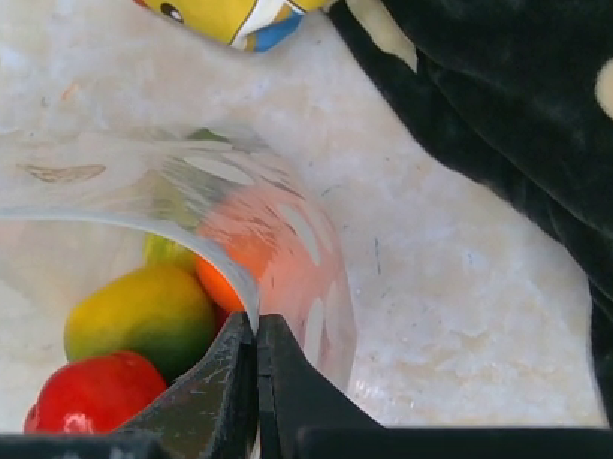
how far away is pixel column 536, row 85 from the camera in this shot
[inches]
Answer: 12.9
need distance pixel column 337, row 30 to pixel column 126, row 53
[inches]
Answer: 5.9
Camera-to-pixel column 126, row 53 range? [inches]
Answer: 16.0
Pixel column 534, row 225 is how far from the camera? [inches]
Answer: 16.8
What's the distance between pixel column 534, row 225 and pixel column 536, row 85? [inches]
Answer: 5.1
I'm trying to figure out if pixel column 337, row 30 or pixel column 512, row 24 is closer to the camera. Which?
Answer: pixel column 512, row 24
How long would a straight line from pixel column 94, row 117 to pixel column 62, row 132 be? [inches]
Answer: 1.0
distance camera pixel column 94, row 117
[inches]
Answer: 15.6
